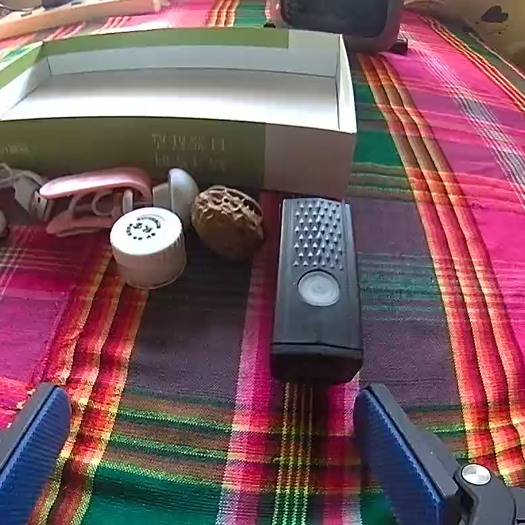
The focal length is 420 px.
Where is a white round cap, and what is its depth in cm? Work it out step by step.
Position in the image: (148, 236)
Endpoints: (143, 207), (152, 288)
Size in the image = sqrt((152 - 143)**2 + (288 - 207)**2) = 81 px
True size ~ 3.1 cm
Distance = focal length * true size / size in the image = 420 * 3.1 / 81 = 16.1 cm
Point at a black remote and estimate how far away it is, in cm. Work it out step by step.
Position in the image: (317, 303)
Endpoints: (277, 288), (359, 292)
Size in the image = sqrt((359 - 277)**2 + (292 - 288)**2) = 82 px
True size ~ 2.5 cm
Distance = focal length * true size / size in the image = 420 * 2.5 / 82 = 12.8 cm
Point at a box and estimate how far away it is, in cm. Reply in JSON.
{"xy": [228, 105], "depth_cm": 24.3}
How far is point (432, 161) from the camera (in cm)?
20.0
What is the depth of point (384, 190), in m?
0.18
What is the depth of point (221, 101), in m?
0.25
